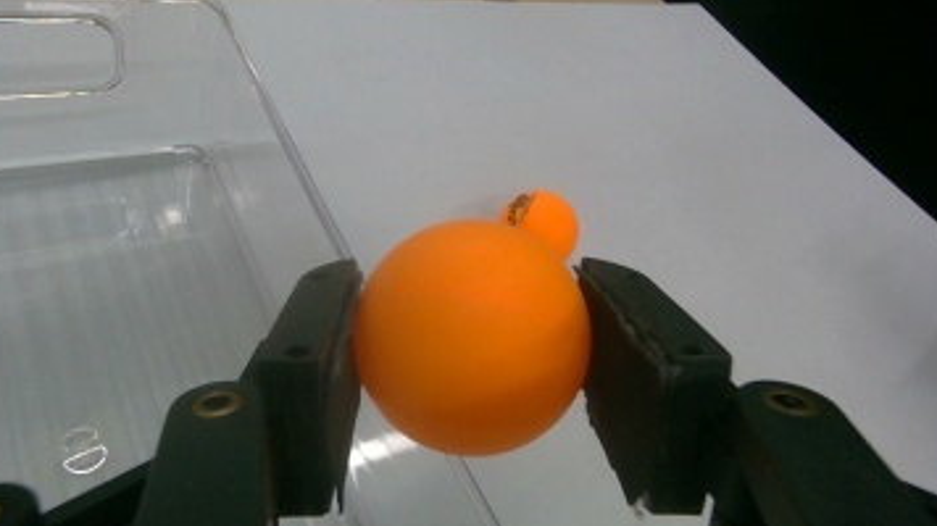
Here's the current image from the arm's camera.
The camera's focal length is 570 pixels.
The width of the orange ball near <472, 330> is 3.6 centimeters.
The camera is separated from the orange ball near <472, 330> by 8.0 centimeters.
